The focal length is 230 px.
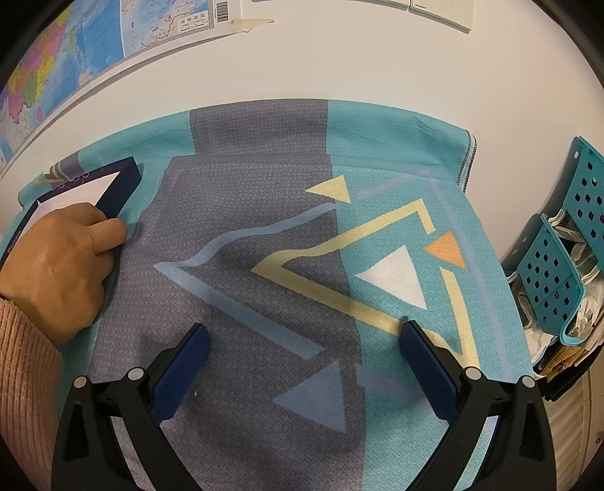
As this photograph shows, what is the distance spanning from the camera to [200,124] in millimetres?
230

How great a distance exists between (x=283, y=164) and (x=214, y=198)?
7.0cm

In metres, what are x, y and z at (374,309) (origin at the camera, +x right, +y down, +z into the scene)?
(0.038, 0.026, 0.118)

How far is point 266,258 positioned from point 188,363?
75mm

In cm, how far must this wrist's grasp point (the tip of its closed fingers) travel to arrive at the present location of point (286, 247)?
4.9

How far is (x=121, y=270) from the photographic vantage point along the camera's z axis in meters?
0.14

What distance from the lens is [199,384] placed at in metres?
0.10

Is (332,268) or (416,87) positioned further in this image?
(416,87)

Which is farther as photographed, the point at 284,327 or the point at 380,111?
the point at 380,111

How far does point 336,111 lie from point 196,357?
267 mm

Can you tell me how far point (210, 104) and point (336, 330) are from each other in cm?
29.1

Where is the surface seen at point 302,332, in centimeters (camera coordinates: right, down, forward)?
(0.0, 3.6, 11.2)

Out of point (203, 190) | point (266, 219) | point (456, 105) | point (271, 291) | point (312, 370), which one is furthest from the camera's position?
point (456, 105)

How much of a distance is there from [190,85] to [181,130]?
61mm

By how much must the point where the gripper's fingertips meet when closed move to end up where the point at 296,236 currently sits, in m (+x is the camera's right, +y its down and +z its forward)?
(-0.005, -0.053, 0.020)

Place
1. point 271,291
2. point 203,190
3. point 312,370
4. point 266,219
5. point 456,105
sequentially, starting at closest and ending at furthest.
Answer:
point 312,370
point 271,291
point 266,219
point 203,190
point 456,105

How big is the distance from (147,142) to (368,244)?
1.033 ft

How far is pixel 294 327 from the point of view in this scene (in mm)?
113

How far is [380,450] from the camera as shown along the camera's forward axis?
76 mm

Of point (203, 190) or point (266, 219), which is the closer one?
point (266, 219)

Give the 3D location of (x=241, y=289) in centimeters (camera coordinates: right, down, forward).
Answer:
(-3.4, 1.5, 12.5)

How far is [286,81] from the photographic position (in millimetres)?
208

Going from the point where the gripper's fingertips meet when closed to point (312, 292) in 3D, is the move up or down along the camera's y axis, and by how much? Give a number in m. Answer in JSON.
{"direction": "up", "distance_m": 0.020}

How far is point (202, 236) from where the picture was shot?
0.15m

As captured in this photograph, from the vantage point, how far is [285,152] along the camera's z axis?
10.03 inches

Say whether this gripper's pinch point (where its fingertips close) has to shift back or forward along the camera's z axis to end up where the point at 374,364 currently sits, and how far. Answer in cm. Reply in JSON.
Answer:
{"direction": "back", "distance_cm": 2.7}

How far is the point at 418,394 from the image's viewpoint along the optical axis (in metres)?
0.09
